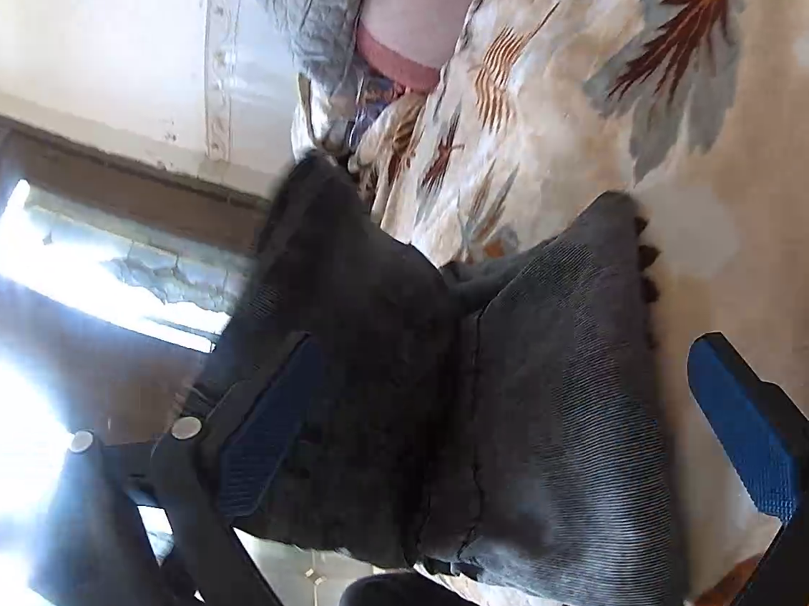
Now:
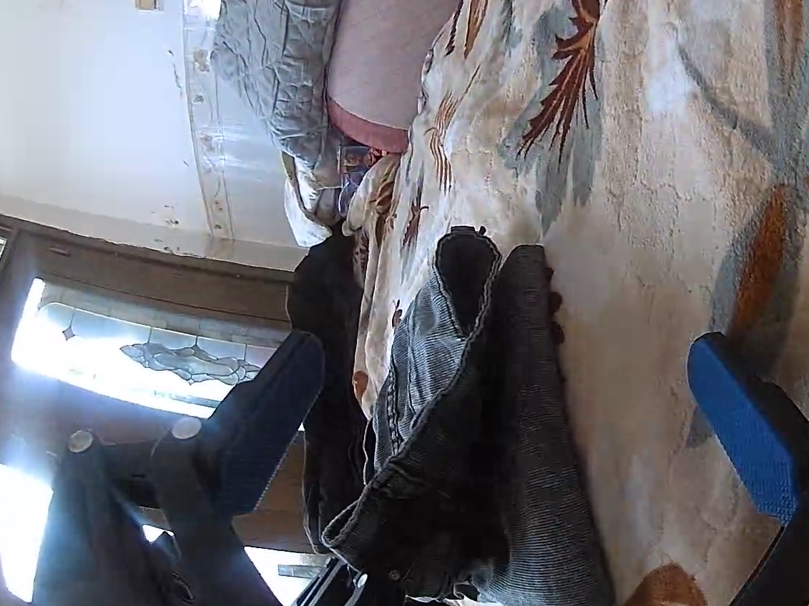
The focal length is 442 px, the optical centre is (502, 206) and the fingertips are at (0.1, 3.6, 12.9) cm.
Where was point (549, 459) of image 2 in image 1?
[620, 436]
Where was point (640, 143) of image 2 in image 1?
[787, 97]
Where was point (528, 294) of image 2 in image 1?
[607, 247]
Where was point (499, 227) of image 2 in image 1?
[574, 170]
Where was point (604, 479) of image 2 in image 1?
[701, 458]
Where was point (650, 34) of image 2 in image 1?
out of view
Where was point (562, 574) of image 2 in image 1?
[630, 564]
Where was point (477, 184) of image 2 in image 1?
[550, 121]
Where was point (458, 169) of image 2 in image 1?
[525, 105]
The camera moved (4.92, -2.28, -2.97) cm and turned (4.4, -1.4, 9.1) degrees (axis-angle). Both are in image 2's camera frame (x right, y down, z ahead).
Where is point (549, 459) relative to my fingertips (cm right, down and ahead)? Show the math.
In image 1: (620, 436)
Lens distortion: too large to triangulate
Depth ≈ 16.8 cm
Right of the camera ≈ 2.1 cm
Down from the camera ≈ 11.0 cm
Offset = (right, down, depth) - fingertips = (2.1, 11.0, 16.8) - (0.1, 3.6, 12.9) = (2.0, 7.4, 3.9) cm
Would closing now pinch that exact spot? no
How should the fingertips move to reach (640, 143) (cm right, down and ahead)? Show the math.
In image 1: (787, 97)
Lens distortion: too large to triangulate
Depth ≈ 16.9 cm
Right of the camera ≈ 5.5 cm
Down from the camera ≈ -2.5 cm
Offset = (right, down, depth) - fingertips = (5.5, -2.5, 16.9) - (0.1, 3.6, 12.9) = (5.4, -6.1, 4.0) cm
Would closing now pinch that exact spot? no
